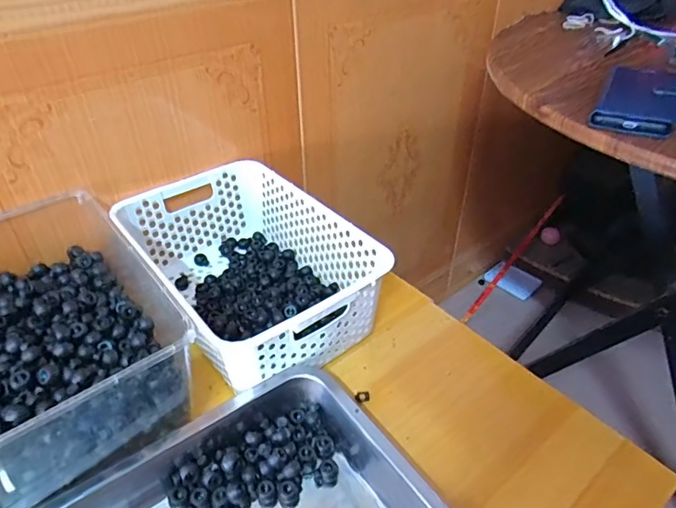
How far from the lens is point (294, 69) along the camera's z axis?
2.192ft

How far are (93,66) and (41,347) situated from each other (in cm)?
29.0

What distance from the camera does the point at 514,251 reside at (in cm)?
134.3

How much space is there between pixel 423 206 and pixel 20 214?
2.351ft

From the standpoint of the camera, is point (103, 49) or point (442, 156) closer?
point (103, 49)

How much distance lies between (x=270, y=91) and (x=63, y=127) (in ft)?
0.85

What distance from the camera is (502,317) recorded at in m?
1.31

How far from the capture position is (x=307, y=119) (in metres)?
0.72

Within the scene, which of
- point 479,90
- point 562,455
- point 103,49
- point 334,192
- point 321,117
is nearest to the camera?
point 562,455

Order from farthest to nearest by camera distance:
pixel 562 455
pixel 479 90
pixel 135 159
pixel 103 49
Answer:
pixel 479 90 → pixel 135 159 → pixel 103 49 → pixel 562 455

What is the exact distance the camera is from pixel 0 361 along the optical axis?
16.78 inches

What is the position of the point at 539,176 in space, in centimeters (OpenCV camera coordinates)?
(50.0, -19.3, 121.8)

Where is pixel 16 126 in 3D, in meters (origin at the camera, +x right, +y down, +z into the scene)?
(-0.324, -0.128, 0.493)

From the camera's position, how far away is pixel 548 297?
1.33 metres

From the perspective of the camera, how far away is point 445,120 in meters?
0.93

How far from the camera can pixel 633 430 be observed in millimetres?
1033

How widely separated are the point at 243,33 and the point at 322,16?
0.394 feet

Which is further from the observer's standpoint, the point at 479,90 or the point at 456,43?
the point at 479,90

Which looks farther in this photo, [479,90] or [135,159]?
[479,90]

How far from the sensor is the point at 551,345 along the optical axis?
4.231 ft

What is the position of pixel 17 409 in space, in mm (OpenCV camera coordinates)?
(-255, 124, 391)

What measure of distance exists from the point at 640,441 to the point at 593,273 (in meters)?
0.43

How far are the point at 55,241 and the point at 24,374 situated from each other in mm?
201
